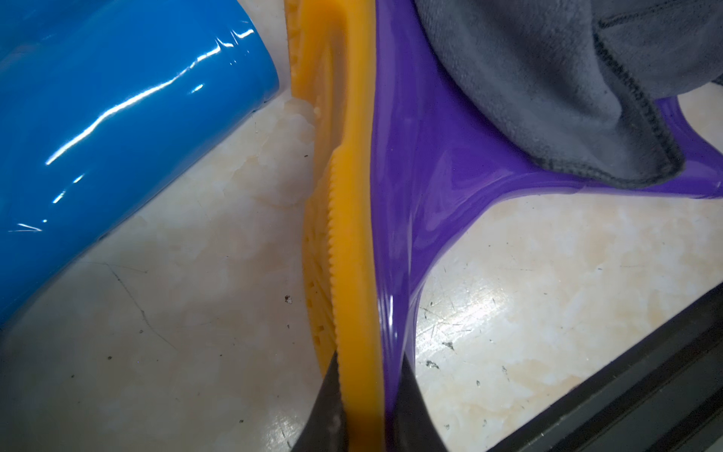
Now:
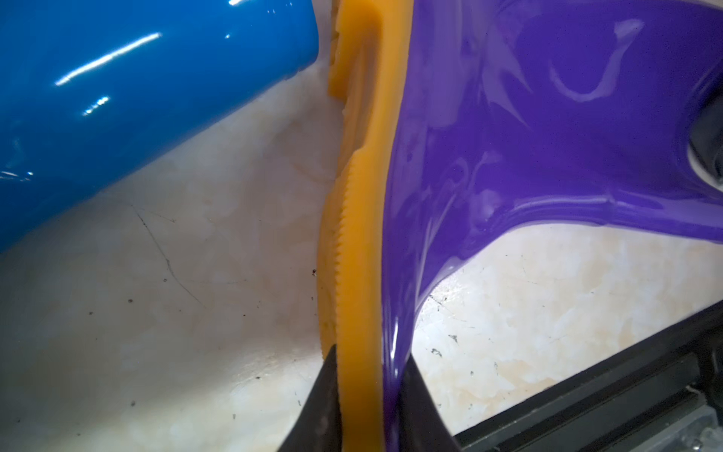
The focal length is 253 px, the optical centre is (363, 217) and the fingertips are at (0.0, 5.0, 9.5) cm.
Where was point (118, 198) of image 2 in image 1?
[94, 261]
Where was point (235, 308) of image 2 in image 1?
[212, 350]
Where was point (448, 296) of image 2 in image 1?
[433, 299]
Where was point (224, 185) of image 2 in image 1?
[189, 230]
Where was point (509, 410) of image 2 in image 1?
[533, 422]
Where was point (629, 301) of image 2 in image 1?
[648, 271]
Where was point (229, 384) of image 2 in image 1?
[212, 433]
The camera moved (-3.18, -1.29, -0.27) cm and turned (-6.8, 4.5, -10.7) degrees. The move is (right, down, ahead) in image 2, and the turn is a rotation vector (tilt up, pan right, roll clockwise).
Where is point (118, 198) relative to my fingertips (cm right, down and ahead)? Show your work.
Same point in image 1: (94, 261)
Lens distortion: small
Corrected for the turn = (94, 261) rotated by (6.8, -4.5, 10.7) degrees = (47, 176)
Shift in x = 47 - 118 = -71 px
Pixels from centre = 47 - 363 = -316 px
Depth = (focal length * move right - pixels from centre * move ahead) / shift = (253 * (-3.18) - (-316) * (-0.27)) / (-71) = (-804.54 - 85.32) / (-71) = -889.86 / (-71) = 12.5 cm
Right of the camera = (x - centre x) * depth / focal length = (118 - 363) * 12.5 / 253 = -12.1 cm
Down from the camera = (y - centre y) * depth / focal length = (198 - 217) * 12.5 / 253 = -0.9 cm
From the fingertips = (right, down, depth) - fingertips = (-12.1, -0.9, 12.5) - (0.0, 5.0, 9.5) = (-12.1, -5.9, 3.0) cm
Between the fingers? no
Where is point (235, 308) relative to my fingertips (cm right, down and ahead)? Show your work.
Same point in image 1: (212, 350)
Lens distortion: small
Corrected for the turn = (212, 350) rotated by (6.8, -4.5, 10.7) degrees = (172, 288)
Shift in x = 172 - 235 = -63 px
Pixels from centre = 172 - 363 = -191 px
Depth = (focal length * move right - pixels from centre * move ahead) / shift = (253 * (-3.18) - (-191) * (-0.27)) / (-63) = (-804.54 - 51.57) / (-63) = -856.11 / (-63) = 13.6 cm
Right of the camera ≈ -6.9 cm
Down from the camera ≈ 4.6 cm
From the fingertips = (right, down, depth) - fingertips = (-6.9, 4.6, 13.6) - (0.0, 5.0, 9.5) = (-6.9, -0.4, 4.1) cm
Between the fingers? no
